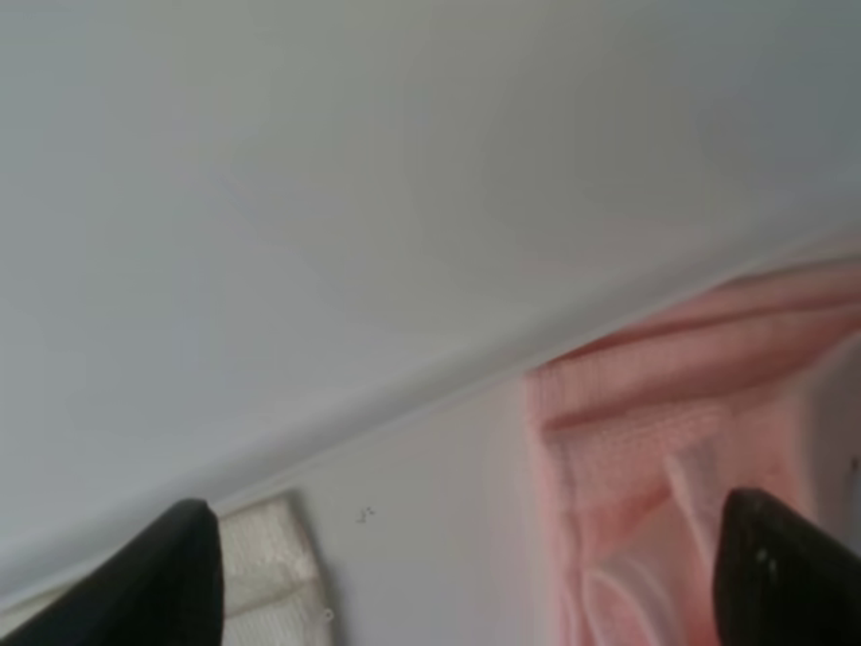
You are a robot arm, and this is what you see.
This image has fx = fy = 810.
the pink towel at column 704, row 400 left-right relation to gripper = right
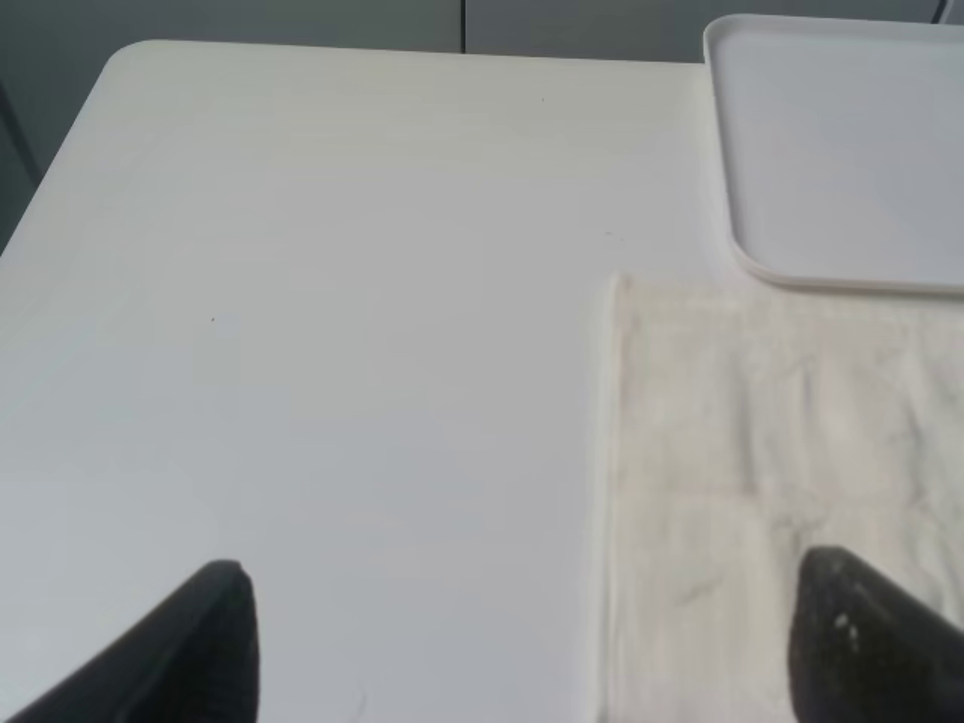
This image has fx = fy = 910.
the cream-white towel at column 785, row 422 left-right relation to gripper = right
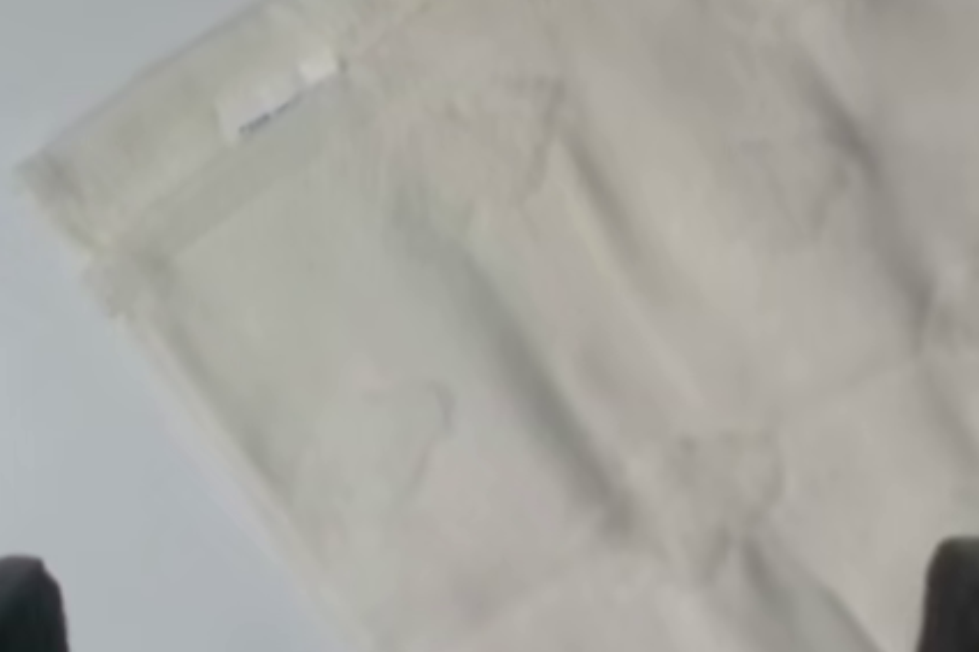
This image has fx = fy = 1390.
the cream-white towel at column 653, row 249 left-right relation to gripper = right
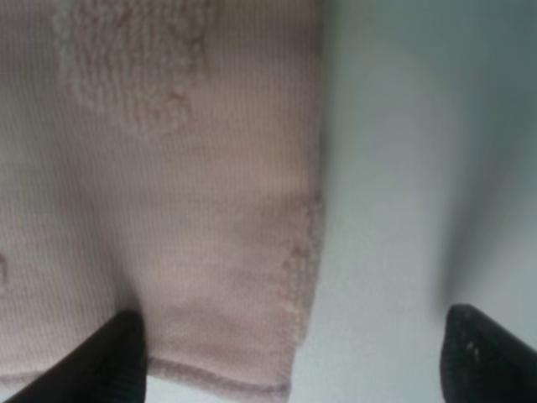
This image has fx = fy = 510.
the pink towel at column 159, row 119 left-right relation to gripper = left
